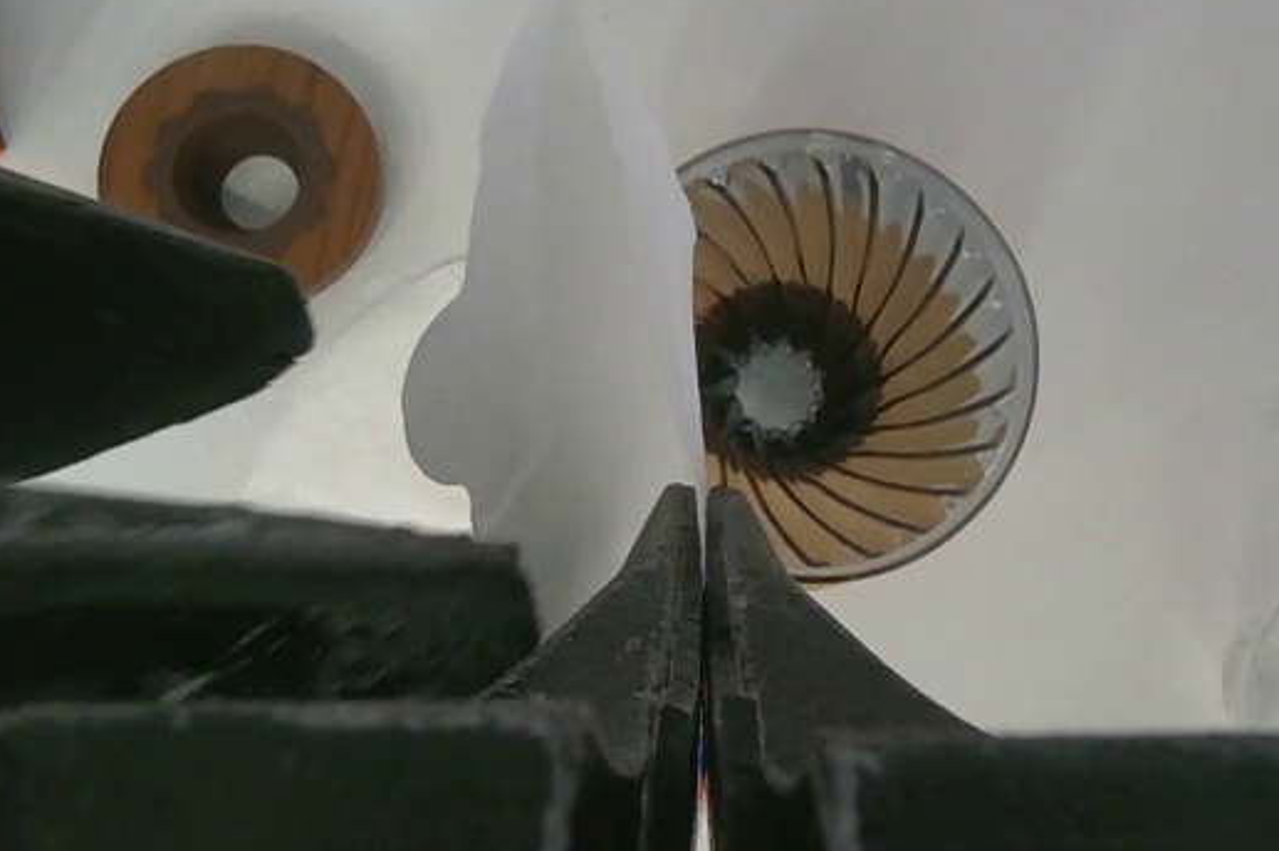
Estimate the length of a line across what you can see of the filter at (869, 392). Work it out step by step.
Real size ~ 10.7 cm
Opposite edges: (847, 133), (885, 567)
Size in the image = sqrt((885 - 847)**2 + (567 - 133)**2) = 436 px
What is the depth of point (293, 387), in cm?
40.3
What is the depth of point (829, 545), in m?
0.290
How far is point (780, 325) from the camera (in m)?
0.318
